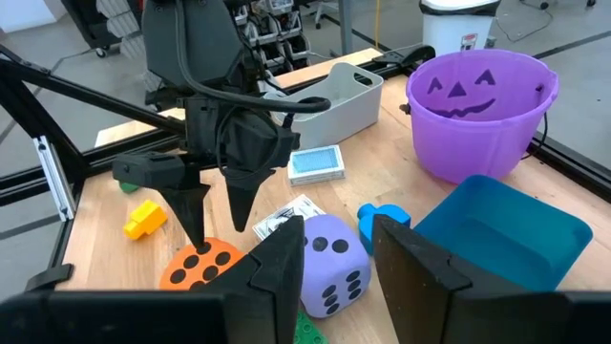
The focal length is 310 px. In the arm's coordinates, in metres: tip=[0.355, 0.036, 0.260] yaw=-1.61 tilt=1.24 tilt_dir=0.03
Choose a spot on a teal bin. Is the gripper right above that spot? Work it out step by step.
Teal bin: at (495, 225)
Spot straight below the gripper: below the picture
Gap right in the picture ≈ 0.179 m
Gap up in the picture ≈ 0.184 m
Picture right, in the arm's axes = (cos(yaw), sin(yaw)) = (cos(-1.61), sin(-1.61)) = (-0.039, -0.999)
Picture up, in the arm's axes = (-sin(yaw), cos(yaw)) = (0.999, -0.039)
Move = gap right * picture right + gap up * picture up = 0.179 * (-0.039, -0.999) + 0.184 * (0.999, -0.039) = (0.177, -0.186) m
Target = tip + move = (0.355, 0.036) + (0.177, -0.186) = (0.532, -0.150) m
Distance to move = sqrt(0.177^2 + (-0.186)^2) = 0.257 m
Lined up (within 0.02 m)? 0.257 >= 0.02, so no
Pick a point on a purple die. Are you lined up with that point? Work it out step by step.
Purple die: at (336, 264)
Spot straight below the gripper: below the picture
Gap right in the picture ≈ -0.019 m
Gap up in the picture ≈ 0.102 m
Picture right, in the arm's axes = (cos(yaw), sin(yaw)) = (cos(-1.61), sin(-1.61)) = (-0.039, -0.999)
Picture up, in the arm's axes = (-sin(yaw), cos(yaw)) = (0.999, -0.039)
Move = gap right * picture right + gap up * picture up = -0.019 * (-0.039, -0.999) + 0.102 * (0.999, -0.039) = (0.103, 0.015) m
Target = tip + move = (0.355, 0.036) + (0.103, 0.015) = (0.458, 0.051) m
Distance to move = sqrt(0.103^2 + 0.015^2) = 0.104 m
Lined up (within 0.02 m)? 0.104 >= 0.02, so no
